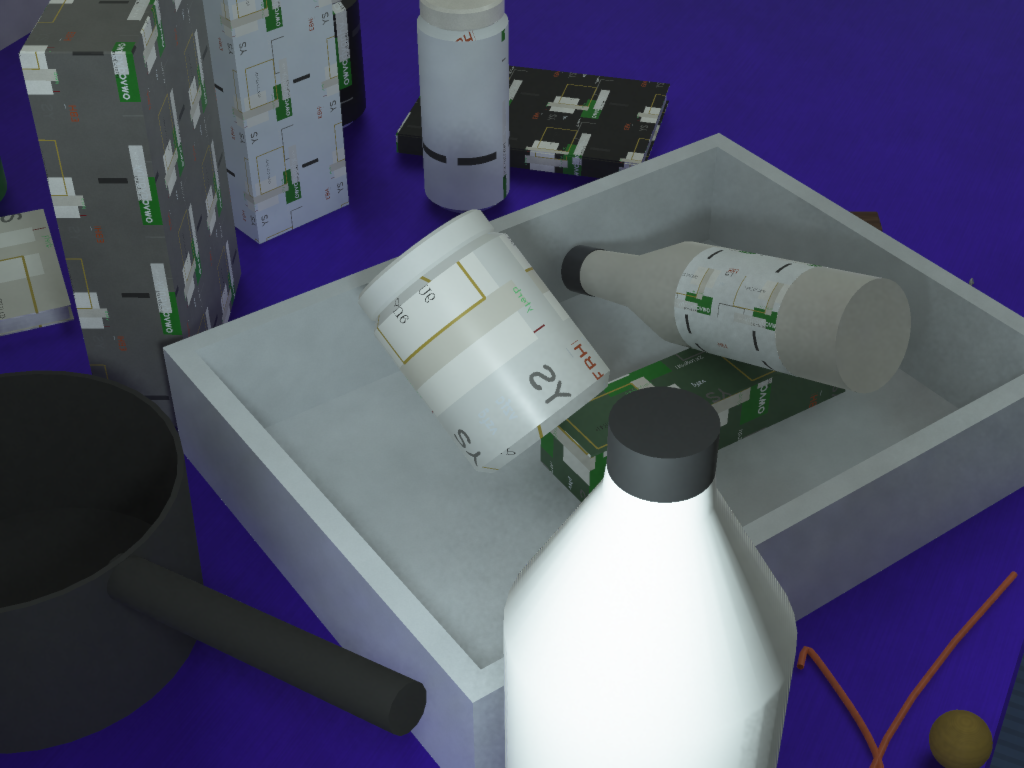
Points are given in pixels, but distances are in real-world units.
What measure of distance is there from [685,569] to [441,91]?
0.646 m

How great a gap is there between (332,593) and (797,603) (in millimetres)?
231

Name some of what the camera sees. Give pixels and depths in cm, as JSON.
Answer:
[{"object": "jar", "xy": [482, 340], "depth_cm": 74.3}, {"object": "ball", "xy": [960, 740], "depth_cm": 67.7}]

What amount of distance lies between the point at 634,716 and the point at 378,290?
37.8cm

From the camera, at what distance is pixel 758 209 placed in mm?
977

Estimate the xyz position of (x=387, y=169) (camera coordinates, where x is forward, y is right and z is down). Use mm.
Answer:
(1113, -91, -157)

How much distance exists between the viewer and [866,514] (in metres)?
0.751

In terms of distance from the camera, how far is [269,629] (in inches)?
24.19

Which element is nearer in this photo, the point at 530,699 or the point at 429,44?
the point at 530,699

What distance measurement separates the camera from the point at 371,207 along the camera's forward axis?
3.520 ft

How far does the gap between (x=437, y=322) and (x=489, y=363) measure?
0.033m

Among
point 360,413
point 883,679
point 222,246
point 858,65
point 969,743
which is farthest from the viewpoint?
point 858,65

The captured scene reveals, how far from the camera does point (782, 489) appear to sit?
838mm

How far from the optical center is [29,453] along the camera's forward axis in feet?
2.634

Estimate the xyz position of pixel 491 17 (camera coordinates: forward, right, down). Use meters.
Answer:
(0.978, -0.013, -0.237)

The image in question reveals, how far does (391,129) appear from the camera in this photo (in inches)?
45.65

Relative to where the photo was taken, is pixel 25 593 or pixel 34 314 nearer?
pixel 25 593

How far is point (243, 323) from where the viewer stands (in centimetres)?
84.0
